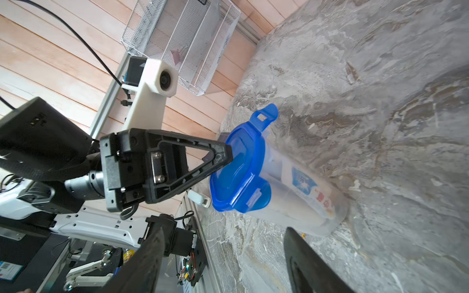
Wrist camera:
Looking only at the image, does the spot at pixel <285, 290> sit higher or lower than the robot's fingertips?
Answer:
lower
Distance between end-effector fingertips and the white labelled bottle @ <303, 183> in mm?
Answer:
107
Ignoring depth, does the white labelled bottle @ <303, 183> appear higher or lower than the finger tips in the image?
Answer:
higher
